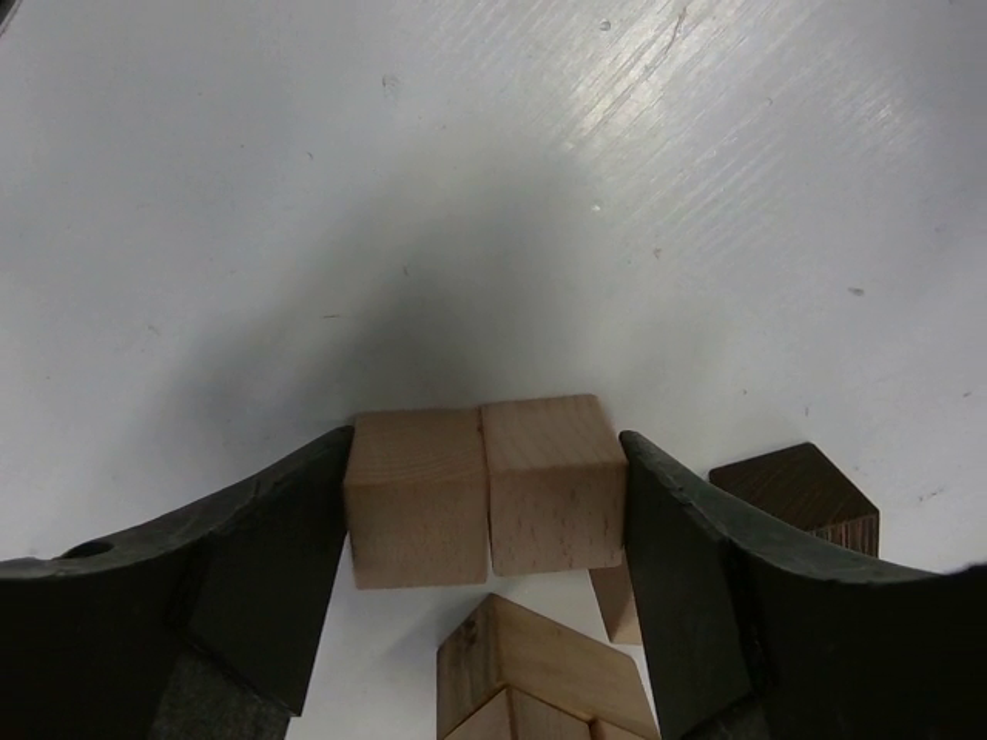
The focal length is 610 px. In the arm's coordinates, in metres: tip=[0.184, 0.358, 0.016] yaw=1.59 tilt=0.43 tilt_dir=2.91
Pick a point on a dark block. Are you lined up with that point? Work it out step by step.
Dark block: pixel (793, 484)
Going straight down, the gripper lands at: (484, 441)
Error right in the picture ≈ 0.079 m
Error up in the picture ≈ -0.014 m
Picture right, in the arm's axes = (cos(yaw), sin(yaw)) = (cos(1.59), sin(1.59)) = (-0.019, 1.000)
Picture up, in the arm's axes = (-sin(yaw), cos(yaw)) = (-1.000, -0.019)
Move = error right * picture right + error up * picture up = 0.079 * (-0.019, 1.000) + (-0.014) * (-1.000, -0.019) = (0.012, 0.079) m
Goal = tip + move = (0.184, 0.358) + (0.012, 0.079) = (0.196, 0.437) m
Distance to move = sqrt(0.012^2 + 0.079^2) = 0.080 m
Lined up (within 0.02 m)? 0.080 >= 0.02, so no
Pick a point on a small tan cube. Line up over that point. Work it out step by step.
Small tan cube: pixel (557, 463)
Going straight down, the gripper lands at: (484, 441)
Error right in the picture ≈ 0.014 m
Error up in the picture ≈ 0.008 m (as if seen from straight overhead; perspective puts the point's pixel below the landing spot)
Picture right, in the arm's axes = (cos(yaw), sin(yaw)) = (cos(1.59), sin(1.59)) = (-0.019, 1.000)
Picture up, in the arm's axes = (-sin(yaw), cos(yaw)) = (-1.000, -0.019)
Move = error right * picture right + error up * picture up = 0.014 * (-0.019, 1.000) + 0.008 * (-1.000, -0.019) = (-0.008, 0.014) m
Goal = tip + move = (0.184, 0.358) + (-0.008, 0.014) = (0.176, 0.372) m
Distance to move = sqrt((-0.008)^2 + 0.014^2) = 0.016 m
Lined up before the move (within 0.02 m)? 0.016 < 0.02, so yes
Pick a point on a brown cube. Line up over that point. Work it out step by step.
Brown cube: pixel (505, 646)
Going straight down, the gripper lands at: (484, 441)
Error right in the picture ≈ 0.003 m
Error up in the picture ≈ -0.058 m
Picture right, in the arm's axes = (cos(yaw), sin(yaw)) = (cos(1.59), sin(1.59)) = (-0.019, 1.000)
Picture up, in the arm's axes = (-sin(yaw), cos(yaw)) = (-1.000, -0.019)
Move = error right * picture right + error up * picture up = 0.003 * (-0.019, 1.000) + (-0.058) * (-1.000, -0.019) = (0.058, 0.004) m
Goal = tip + move = (0.184, 0.358) + (0.058, 0.004) = (0.242, 0.362) m
Distance to move = sqrt(0.058^2 + 0.004^2) = 0.058 m
Lined up before the move (within 0.02 m)? 0.058 >= 0.02, so no
